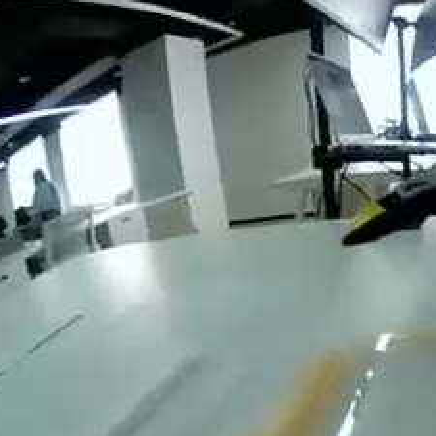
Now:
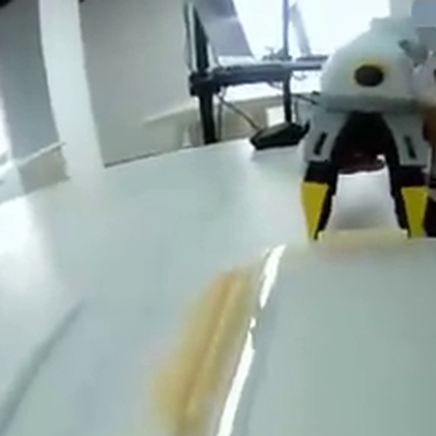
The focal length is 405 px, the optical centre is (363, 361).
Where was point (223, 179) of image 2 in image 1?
[342, 256]
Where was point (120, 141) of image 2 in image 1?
[245, 199]
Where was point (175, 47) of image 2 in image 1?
[298, 114]
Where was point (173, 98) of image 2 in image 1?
[297, 166]
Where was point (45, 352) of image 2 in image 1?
[161, 394]
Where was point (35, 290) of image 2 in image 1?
[156, 337]
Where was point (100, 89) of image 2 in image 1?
[227, 145]
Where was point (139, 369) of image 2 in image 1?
[245, 426]
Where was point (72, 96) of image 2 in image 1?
[198, 149]
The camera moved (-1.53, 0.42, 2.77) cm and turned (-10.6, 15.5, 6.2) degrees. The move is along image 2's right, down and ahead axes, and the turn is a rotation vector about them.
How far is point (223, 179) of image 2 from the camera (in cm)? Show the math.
In image 1: (342, 256)
Lens distortion: too large to triangulate
Estimated depth ≈ 43.6 cm
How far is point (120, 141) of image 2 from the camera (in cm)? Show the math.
In image 1: (245, 199)
Lens distortion: too large to triangulate
Estimated depth ≈ 355.1 cm
